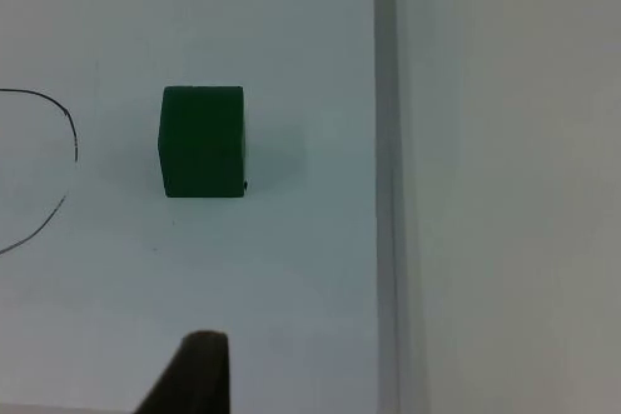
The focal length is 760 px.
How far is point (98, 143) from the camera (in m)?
0.502
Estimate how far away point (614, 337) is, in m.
0.407
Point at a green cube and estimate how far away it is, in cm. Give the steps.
Pixel: (200, 139)
Edge pixels: (201, 86), (201, 196)
Apparent size = 196 - 86 = 110 px
True size ≈ 6.7 cm
Distance = focal length · true size / apparent size = 760 · 6.7 / 110 = 46.3 cm
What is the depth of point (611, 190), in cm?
46.8
